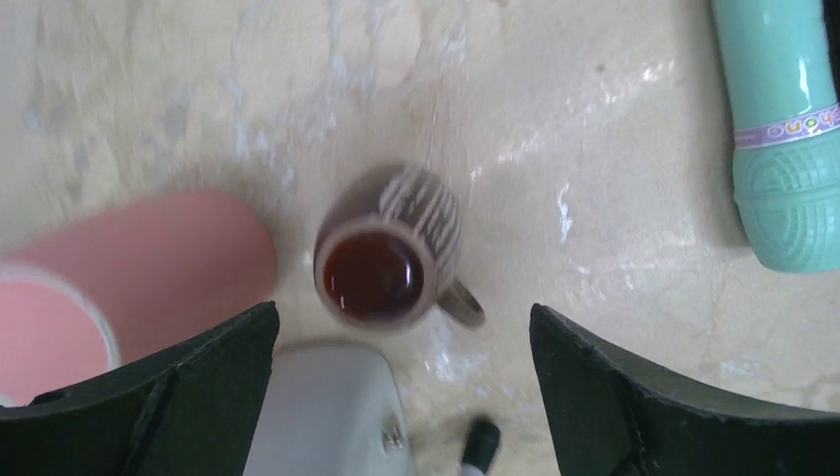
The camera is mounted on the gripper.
lateral correction for the pink cup:
left
end effector approach distance the pink cup (meters):
0.009
lateral correction for the brown striped mug (meters):
left 0.004
gripper advance to level with the brown striped mug (meters):
0.013
